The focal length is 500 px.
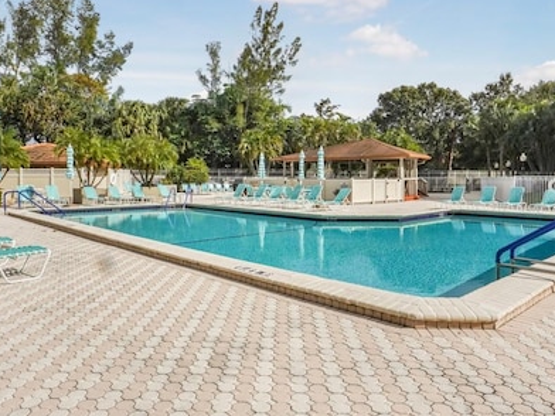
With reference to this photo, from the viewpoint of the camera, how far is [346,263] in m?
9.70

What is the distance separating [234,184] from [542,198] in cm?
1757

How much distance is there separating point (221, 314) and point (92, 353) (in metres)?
1.42

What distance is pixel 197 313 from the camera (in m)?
5.17

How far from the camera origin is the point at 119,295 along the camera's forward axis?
597 centimetres

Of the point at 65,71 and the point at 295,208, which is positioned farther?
the point at 65,71

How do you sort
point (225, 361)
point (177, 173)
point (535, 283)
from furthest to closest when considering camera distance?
1. point (177, 173)
2. point (535, 283)
3. point (225, 361)

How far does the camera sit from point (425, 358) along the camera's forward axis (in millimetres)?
3931

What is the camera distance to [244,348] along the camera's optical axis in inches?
163

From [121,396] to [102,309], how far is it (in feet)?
7.45

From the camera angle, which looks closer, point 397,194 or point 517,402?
point 517,402

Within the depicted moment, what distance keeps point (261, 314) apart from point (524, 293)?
111 inches

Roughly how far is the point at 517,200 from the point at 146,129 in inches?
974

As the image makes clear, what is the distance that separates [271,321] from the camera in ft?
16.1

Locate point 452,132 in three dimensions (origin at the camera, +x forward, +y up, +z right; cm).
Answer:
(4003, 608, 1392)

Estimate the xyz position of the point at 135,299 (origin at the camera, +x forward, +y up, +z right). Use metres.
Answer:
(5.76, -1.03, -1.62)

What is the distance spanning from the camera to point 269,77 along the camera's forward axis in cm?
3906

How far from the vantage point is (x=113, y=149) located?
22.2 m

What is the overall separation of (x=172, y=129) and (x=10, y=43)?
12.0 m

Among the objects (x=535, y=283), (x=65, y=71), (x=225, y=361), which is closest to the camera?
(x=225, y=361)

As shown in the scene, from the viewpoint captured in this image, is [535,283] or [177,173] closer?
[535,283]

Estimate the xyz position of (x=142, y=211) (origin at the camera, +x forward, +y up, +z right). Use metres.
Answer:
(19.41, -0.11, -5.23)

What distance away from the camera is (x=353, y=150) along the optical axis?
2426 cm
